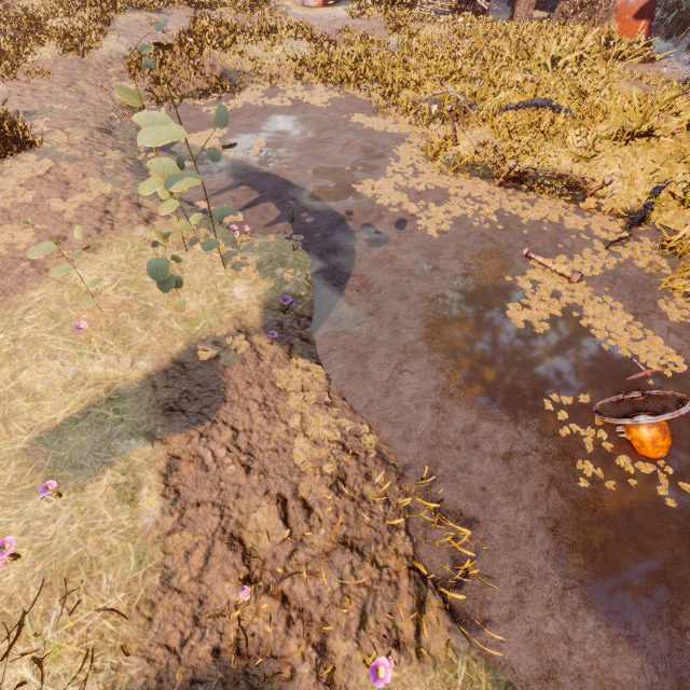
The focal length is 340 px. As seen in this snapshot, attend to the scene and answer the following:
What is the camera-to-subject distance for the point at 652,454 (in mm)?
4496

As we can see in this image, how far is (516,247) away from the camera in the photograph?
7.21m

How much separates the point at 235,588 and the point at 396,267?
215 inches

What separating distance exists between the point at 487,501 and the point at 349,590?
1.93 m

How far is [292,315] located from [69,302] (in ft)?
10.8

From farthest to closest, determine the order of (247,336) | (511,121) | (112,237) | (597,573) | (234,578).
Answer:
(511,121) → (112,237) → (247,336) → (597,573) → (234,578)

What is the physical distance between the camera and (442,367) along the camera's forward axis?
209 inches

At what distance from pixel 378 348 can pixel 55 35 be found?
14865mm

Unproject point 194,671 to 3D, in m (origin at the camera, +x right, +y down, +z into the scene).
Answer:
(-1.34, 2.90, 3.06)

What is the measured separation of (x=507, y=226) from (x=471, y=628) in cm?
725

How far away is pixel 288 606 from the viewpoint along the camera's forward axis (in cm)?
333

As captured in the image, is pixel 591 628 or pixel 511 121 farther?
pixel 511 121

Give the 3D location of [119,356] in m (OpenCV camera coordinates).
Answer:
(-3.06, 0.15, 4.68)

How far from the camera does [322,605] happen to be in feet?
10.8

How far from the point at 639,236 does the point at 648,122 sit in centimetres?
244

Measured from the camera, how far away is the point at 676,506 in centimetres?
425

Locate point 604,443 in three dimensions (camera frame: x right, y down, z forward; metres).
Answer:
(3.52, 1.34, 4.69)

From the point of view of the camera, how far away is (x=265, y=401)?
15.4 ft

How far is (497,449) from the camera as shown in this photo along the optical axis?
15.0 feet

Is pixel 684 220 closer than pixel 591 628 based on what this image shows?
No

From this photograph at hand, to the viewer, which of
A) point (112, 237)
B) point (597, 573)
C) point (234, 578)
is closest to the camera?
point (234, 578)

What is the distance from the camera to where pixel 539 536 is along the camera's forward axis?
3982mm

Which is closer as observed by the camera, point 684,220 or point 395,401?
point 395,401
